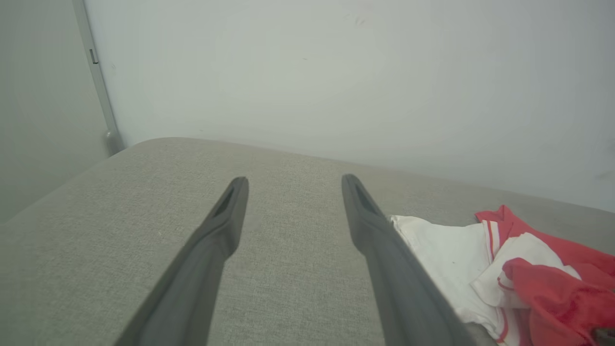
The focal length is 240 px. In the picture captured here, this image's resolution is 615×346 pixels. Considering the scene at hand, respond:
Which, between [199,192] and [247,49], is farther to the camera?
[247,49]

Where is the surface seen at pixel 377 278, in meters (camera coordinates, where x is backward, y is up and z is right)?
(-0.068, -0.033, 0.021)

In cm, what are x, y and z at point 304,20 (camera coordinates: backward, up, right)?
(-51.2, 31.8, -0.2)

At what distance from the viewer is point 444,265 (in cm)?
25.9

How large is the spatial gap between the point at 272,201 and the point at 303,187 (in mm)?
60

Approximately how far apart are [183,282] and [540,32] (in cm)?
74.1

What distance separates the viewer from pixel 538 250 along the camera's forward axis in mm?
244

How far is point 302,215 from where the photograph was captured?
30.4cm

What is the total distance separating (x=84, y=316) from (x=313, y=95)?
0.54 meters

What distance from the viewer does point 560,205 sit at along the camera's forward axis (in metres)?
0.43

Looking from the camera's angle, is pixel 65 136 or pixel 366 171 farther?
pixel 65 136

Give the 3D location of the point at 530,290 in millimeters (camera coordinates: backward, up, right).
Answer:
(-173, -97, 175)

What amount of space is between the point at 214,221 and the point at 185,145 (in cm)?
43.4

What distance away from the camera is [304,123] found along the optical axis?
622 mm

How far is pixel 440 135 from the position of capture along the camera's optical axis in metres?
0.59

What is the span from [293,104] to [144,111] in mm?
437

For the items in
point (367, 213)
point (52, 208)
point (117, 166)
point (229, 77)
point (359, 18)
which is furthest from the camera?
point (229, 77)

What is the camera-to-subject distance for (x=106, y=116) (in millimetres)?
667

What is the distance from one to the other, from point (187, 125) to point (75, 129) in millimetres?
274

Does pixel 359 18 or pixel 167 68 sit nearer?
pixel 359 18

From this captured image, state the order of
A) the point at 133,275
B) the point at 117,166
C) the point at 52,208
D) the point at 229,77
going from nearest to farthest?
the point at 133,275
the point at 52,208
the point at 117,166
the point at 229,77

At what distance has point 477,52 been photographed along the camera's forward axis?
1.645 ft

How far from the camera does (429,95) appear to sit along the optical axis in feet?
1.82
